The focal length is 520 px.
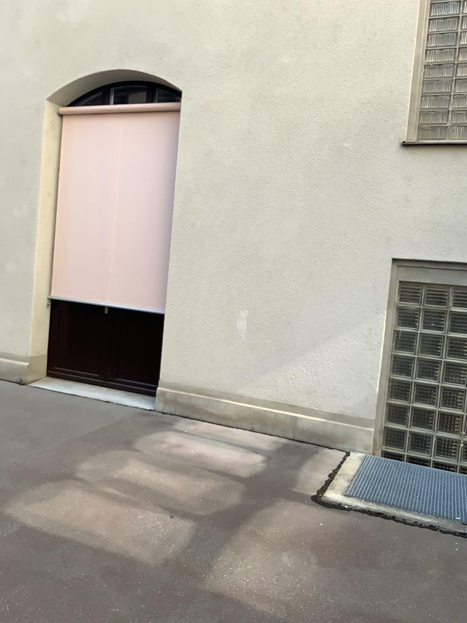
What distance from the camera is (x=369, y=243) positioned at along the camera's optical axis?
174 inches

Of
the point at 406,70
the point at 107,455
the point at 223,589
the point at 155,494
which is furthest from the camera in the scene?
the point at 406,70

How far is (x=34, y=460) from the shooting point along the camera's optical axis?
3.68 meters

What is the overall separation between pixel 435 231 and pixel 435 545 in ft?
7.87

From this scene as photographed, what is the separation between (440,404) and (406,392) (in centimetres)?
28

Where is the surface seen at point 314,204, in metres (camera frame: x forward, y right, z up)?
(4.60, 0.70, 0.93)

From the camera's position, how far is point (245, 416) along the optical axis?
486 centimetres

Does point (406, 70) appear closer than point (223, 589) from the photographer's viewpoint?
No

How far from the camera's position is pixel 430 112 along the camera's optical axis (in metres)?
4.25

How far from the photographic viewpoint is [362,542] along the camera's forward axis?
2.90 meters

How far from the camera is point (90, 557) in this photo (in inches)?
100

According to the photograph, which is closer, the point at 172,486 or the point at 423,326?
the point at 172,486

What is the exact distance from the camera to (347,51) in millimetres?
4457

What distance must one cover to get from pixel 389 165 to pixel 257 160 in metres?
1.17

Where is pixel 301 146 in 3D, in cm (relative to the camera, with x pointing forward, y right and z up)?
(462, 59, 145)

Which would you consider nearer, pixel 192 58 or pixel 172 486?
pixel 172 486

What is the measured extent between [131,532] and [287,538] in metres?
0.85

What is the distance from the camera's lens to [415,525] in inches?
124

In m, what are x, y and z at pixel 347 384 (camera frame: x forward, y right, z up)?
(4.52, 0.98, -0.65)

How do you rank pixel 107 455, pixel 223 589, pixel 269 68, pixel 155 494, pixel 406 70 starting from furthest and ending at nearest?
pixel 269 68, pixel 406 70, pixel 107 455, pixel 155 494, pixel 223 589

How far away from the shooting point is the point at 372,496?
350 centimetres

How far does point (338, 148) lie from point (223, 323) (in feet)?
6.15

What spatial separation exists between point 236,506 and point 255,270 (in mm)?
2247
